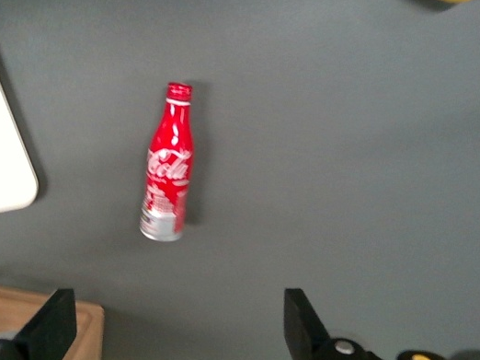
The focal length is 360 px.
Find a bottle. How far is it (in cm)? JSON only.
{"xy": [170, 155], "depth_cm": 39.0}
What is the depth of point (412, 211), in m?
0.449
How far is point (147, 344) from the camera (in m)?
0.540
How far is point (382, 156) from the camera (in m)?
0.429
